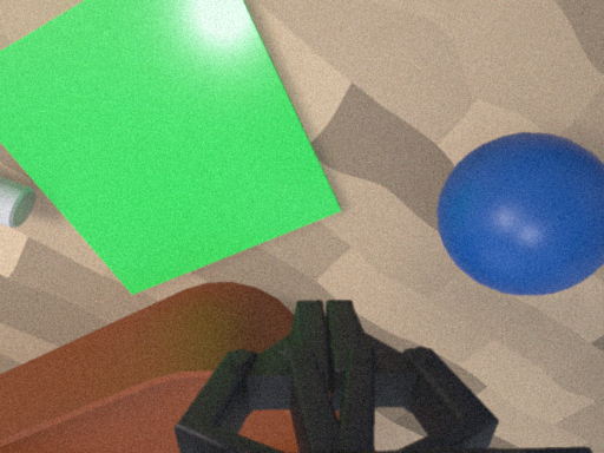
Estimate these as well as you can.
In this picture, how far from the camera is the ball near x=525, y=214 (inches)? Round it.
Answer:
5 in
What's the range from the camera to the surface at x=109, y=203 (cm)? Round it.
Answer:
17 cm
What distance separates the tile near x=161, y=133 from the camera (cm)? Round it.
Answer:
15 cm
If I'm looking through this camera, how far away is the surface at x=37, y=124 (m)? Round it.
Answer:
0.15 m
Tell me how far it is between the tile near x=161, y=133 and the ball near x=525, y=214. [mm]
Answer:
127 mm
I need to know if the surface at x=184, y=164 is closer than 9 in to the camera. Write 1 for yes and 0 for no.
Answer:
1
